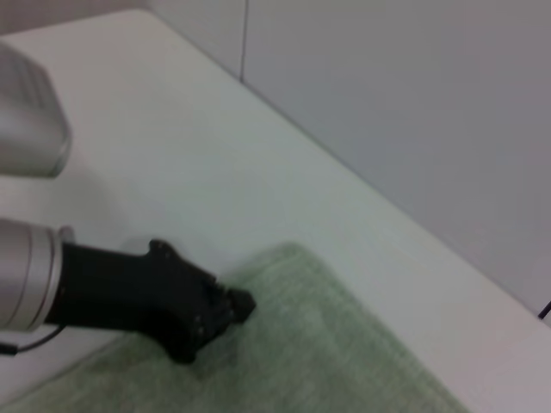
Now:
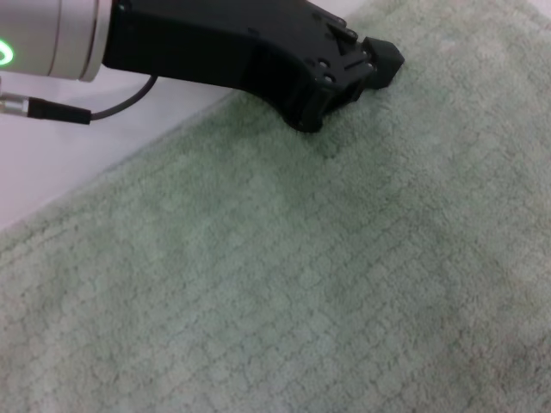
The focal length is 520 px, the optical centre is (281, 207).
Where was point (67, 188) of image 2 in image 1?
out of view
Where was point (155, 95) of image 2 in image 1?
[60, 333]
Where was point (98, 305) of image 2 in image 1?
out of view
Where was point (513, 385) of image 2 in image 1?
out of view
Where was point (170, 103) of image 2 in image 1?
[72, 342]
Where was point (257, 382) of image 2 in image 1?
out of view
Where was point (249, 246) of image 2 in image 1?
out of view
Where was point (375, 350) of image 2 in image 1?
out of view
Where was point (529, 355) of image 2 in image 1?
out of view
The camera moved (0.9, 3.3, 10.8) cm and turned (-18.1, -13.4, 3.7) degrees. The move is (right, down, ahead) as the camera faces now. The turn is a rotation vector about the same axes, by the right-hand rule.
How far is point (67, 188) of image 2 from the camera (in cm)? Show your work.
Same point in image 1: out of view, so can't triangulate
Estimated depth ~ 25.7 cm
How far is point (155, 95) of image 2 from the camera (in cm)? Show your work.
Same point in image 1: (60, 333)
Lens distortion: small
Corrected for the turn = (60, 333) rotated by (18.1, 13.4, -3.7) degrees = (200, 172)
Shift in y = 172 - 95 = 77 px
Pixels from centre = 172 - 207 = -35 px
Depth = (focal length * move down - pixels from centre * move ahead) / shift = (520 * 3.3 - (-35) * 10.8) / 77 = (1716 - (-378)) / 77 = 2094 / 77 = 27.2 cm
